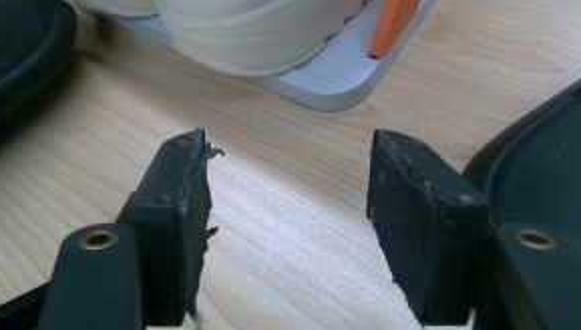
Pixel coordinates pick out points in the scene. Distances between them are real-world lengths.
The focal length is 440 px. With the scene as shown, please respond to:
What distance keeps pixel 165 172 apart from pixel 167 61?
0.609 ft

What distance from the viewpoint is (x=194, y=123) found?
0.223 meters

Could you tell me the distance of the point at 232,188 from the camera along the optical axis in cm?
20.0

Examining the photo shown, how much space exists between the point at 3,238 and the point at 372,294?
176 millimetres

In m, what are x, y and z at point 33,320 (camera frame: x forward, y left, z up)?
(0.064, 0.039, -0.023)

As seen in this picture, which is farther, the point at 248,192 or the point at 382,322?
the point at 248,192

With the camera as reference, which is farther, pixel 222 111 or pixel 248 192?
pixel 222 111

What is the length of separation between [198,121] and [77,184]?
0.226ft

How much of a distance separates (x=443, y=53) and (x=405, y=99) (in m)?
0.034

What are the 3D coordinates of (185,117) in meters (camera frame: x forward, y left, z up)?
(0.226, 0.055, 0.025)

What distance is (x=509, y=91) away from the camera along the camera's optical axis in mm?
203

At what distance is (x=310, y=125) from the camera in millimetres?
210

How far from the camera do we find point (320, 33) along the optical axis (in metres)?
0.208

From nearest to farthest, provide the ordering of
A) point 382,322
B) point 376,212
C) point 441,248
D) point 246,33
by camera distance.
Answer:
point 441,248
point 376,212
point 382,322
point 246,33

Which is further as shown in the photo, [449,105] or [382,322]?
[449,105]

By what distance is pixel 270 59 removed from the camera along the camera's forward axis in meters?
0.201

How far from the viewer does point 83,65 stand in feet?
0.857

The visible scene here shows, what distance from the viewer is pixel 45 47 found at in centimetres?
22.6

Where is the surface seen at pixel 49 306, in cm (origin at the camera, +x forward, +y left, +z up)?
(5.5, 3.1, -1.8)

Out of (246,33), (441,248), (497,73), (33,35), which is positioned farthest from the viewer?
(33,35)

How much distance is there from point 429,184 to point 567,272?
23mm

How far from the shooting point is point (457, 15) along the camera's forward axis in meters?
0.231

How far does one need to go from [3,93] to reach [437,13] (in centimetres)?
23.2
